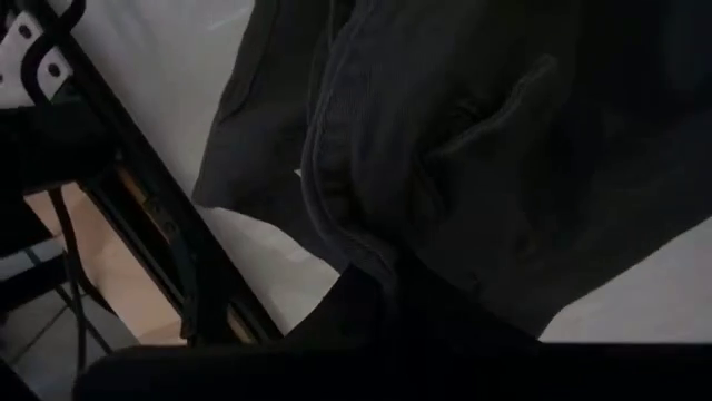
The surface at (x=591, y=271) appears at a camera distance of 209 mm.
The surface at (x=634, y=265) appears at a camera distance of 209 mm.
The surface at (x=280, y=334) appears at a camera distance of 314 mm.
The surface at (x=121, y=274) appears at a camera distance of 343 mm.
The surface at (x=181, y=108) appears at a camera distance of 261 mm.
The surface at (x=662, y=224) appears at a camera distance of 194 mm.
